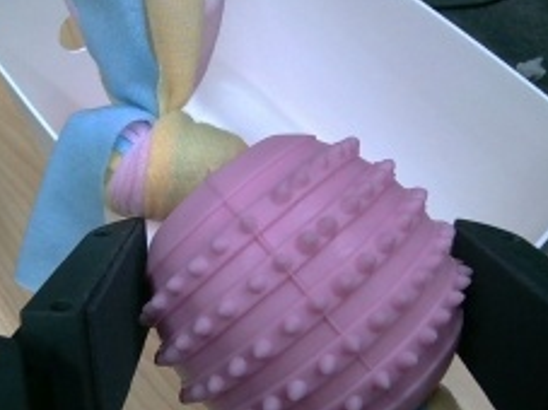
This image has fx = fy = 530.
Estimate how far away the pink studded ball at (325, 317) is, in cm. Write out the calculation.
Real size ≈ 4.9 cm
Opposite edges: (197, 189), (414, 406)
Size in pixels = sqrt((414 - 197)^2 + (406 - 189)^2) = 307 px
Depth = focal length * real size / size in pixels = 530 * 4.9 / 307 = 8.5 cm
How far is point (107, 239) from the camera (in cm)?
8.8
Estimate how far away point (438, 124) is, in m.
0.296
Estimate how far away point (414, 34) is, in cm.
27.9
